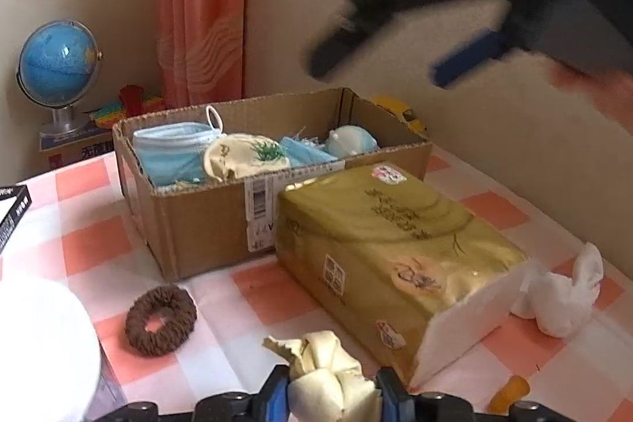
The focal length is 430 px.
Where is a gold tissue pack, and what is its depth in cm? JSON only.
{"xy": [396, 259], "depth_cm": 22.1}
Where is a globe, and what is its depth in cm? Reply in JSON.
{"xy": [57, 62], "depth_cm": 74.1}
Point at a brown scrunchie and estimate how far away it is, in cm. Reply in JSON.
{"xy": [173, 303], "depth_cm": 24.4}
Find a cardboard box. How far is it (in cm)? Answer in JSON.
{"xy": [193, 227], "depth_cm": 25.7}
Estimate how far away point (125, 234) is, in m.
0.31
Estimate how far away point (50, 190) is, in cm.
35.5
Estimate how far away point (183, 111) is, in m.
0.34
